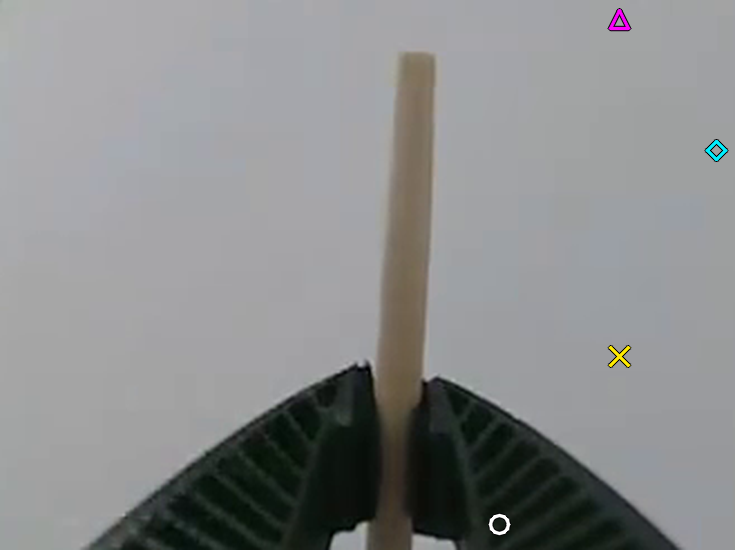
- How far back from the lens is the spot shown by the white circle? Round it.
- 10 cm.
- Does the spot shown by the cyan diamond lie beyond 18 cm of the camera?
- Yes.
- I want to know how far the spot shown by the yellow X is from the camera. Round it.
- 44 cm.
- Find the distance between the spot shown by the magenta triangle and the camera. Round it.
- 47 cm.
